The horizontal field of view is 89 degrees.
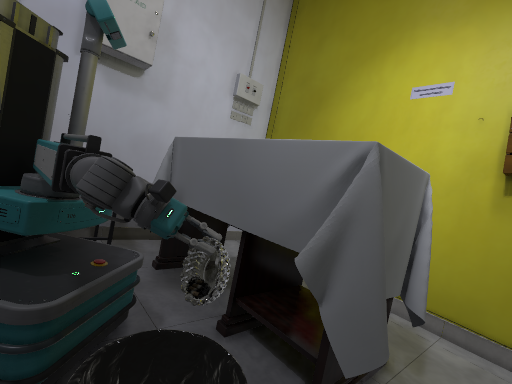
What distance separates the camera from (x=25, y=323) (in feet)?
1.808

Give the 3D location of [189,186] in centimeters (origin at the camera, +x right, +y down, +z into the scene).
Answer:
(-34.3, -2.8, 135.3)

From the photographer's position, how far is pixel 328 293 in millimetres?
691

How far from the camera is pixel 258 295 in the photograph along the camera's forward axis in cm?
112.0

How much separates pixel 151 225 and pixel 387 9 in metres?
2.289

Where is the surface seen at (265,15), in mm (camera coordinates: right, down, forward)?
(89, -1654, 2458)

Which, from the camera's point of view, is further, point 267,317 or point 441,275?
point 441,275

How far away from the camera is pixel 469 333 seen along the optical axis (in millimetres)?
1327

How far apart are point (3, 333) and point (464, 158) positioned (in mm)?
1959

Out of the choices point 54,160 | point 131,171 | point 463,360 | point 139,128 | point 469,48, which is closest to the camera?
point 131,171

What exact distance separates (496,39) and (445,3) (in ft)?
1.365

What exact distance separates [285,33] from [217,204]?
7.462ft

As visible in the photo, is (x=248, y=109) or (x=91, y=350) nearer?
(x=91, y=350)

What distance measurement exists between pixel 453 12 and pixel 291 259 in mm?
1751

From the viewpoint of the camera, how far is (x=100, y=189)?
1.299 ft

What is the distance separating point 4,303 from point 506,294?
6.163ft

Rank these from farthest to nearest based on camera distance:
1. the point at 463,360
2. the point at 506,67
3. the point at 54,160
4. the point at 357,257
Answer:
the point at 506,67
the point at 463,360
the point at 357,257
the point at 54,160

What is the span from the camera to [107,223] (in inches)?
74.15

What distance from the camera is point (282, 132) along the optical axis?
252.6 centimetres

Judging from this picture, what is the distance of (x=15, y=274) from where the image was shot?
67.0 centimetres

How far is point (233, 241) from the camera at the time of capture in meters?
2.585

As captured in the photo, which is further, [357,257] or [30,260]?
[30,260]

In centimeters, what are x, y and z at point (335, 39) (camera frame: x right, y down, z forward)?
(66.5, -127.5, 219.3)
